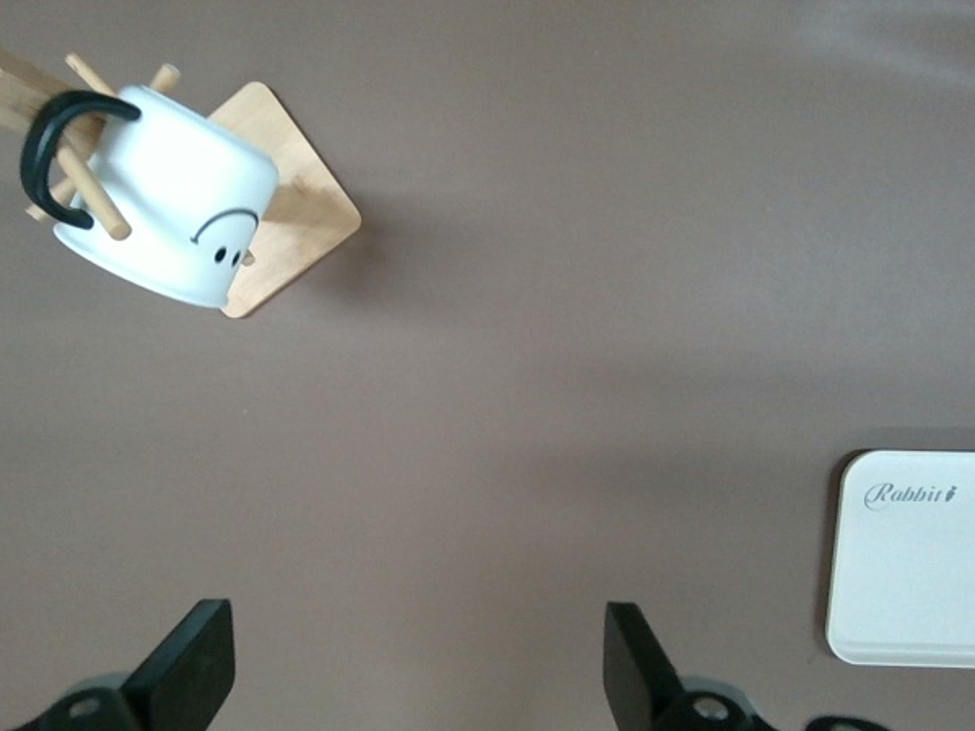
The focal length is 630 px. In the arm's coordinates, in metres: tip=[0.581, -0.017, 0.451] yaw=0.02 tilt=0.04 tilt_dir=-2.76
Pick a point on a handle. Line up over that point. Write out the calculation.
Handle: at (69, 105)
Going straight down, the gripper lands at: (465, 414)
Error right in the picture ≈ -0.163 m
Error up in the picture ≈ 0.182 m
Picture right, in the arm's axes = (cos(yaw), sin(yaw)) = (cos(0.02), sin(0.02)) = (1.000, 0.020)
Picture up, in the arm's axes = (-sin(yaw), cos(yaw)) = (-0.020, 1.000)
Move = error right × picture right + error up × picture up = -0.163 × (1.000, 0.020) + 0.182 × (-0.020, 1.000) = (-0.167, 0.179) m
Goal = tip + move = (0.581, -0.017) + (-0.167, 0.179) = (0.414, 0.162) m
Distance to move = √((-0.167)² + 0.179²) = 0.245 m
Lined up before the move (within 0.02 m)? 0.245 ≥ 0.02, so no
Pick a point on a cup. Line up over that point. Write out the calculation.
Cup: at (191, 188)
Going straight down, the gripper lands at: (465, 414)
Error right in the picture ≈ -0.122 m
Error up in the picture ≈ 0.150 m
Picture right, in the arm's axes = (cos(yaw), sin(yaw)) = (cos(0.02), sin(0.02)) = (1.000, 0.020)
Picture up, in the arm's axes = (-sin(yaw), cos(yaw)) = (-0.020, 1.000)
Move = error right × picture right + error up × picture up = -0.122 × (1.000, 0.020) + 0.150 × (-0.020, 1.000) = (-0.125, 0.148) m
Goal = tip + move = (0.581, -0.017) + (-0.125, 0.148) = (0.456, 0.131) m
Distance to move = √((-0.125)² + 0.148²) = 0.194 m
Lined up before the move (within 0.02 m)? 0.194 ≥ 0.02, so no
